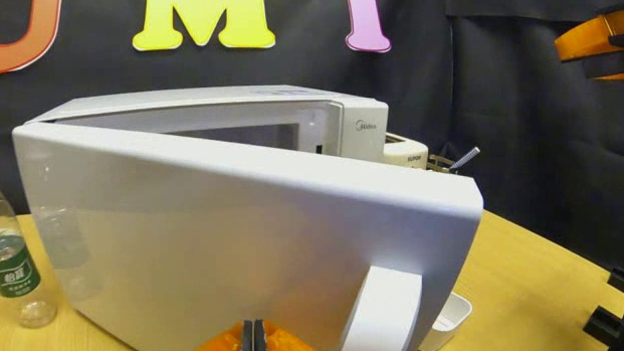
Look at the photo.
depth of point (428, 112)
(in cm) Approximately 95.3 cm.
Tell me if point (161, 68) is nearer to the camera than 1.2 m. Yes.
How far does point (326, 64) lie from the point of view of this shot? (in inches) Its depth is about 31.9 in.
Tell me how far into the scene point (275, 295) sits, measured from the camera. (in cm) About 13.9 cm.
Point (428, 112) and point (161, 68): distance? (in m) About 0.773 m, straight-line.
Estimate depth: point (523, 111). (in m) About 1.004 m.
